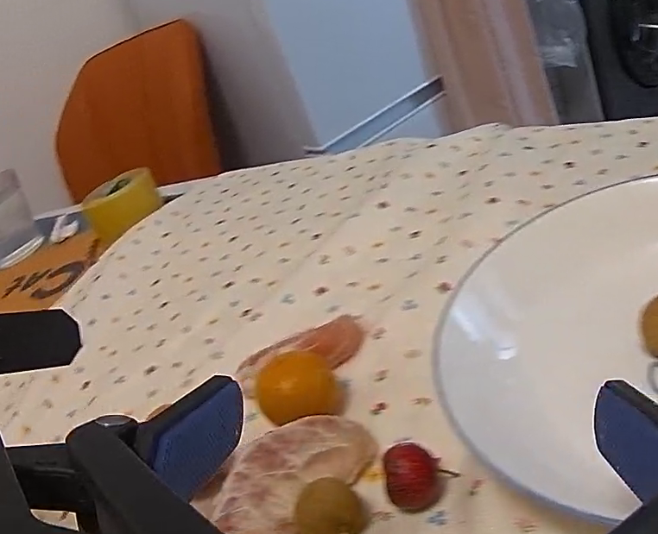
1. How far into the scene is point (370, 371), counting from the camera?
Around 0.319 metres.
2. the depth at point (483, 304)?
Depth: 0.279 metres.
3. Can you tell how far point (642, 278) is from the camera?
Maybe 0.277 metres.
